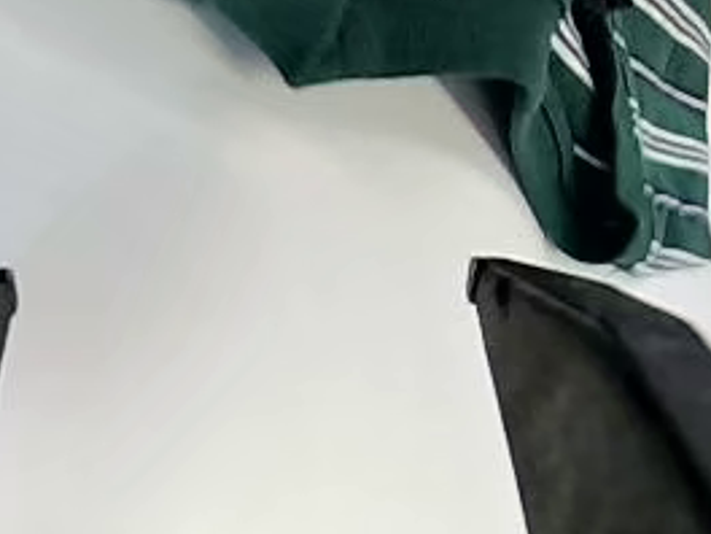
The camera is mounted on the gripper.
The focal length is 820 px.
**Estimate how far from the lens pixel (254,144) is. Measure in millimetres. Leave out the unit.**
136

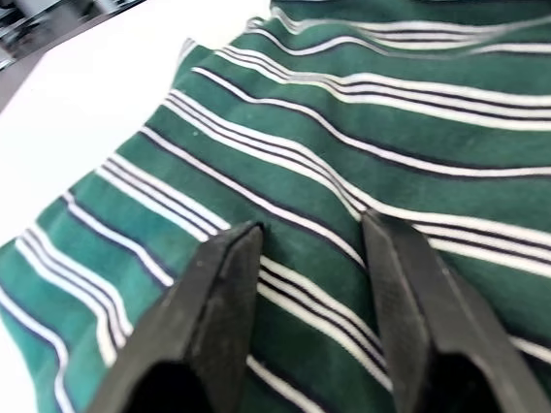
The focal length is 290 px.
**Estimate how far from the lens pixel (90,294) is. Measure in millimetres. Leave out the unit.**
107

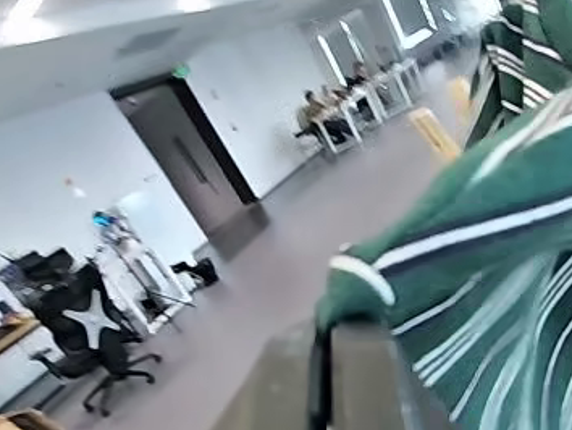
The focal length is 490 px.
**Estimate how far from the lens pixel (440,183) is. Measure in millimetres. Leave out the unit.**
107

